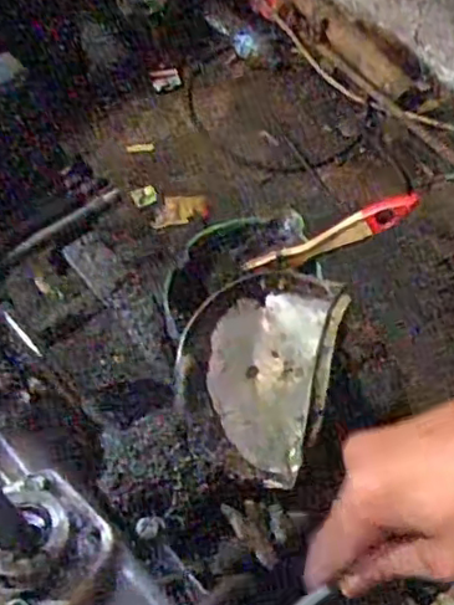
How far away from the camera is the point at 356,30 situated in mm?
1632

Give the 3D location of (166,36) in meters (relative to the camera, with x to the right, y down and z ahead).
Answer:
(-0.130, -0.576, 1.646)

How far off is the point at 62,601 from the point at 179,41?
1.513 m

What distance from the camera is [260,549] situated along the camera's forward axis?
1.467 feet

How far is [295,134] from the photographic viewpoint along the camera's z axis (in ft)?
5.378

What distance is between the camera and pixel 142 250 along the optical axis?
2.396ft

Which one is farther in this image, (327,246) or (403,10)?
(403,10)

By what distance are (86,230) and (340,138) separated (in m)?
1.050

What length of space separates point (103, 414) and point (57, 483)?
0.530 ft

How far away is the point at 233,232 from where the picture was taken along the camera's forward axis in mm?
590

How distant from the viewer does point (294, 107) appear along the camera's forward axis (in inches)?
64.39

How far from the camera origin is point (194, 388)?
18.74 inches

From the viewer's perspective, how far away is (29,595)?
0.970 feet

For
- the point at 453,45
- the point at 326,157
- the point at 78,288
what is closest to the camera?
the point at 78,288

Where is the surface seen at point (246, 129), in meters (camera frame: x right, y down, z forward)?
(0.046, -0.384, 1.661)

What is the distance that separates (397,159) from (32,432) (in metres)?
1.321

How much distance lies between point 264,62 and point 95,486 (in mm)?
1478

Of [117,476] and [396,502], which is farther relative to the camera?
[117,476]

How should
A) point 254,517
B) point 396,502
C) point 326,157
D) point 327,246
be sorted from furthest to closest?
point 326,157
point 327,246
point 254,517
point 396,502

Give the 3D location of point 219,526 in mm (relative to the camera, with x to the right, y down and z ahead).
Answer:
(-5, 142, 448)

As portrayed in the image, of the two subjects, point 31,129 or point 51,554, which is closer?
point 51,554

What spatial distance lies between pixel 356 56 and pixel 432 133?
0.240m

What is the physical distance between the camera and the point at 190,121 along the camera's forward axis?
172.6 centimetres
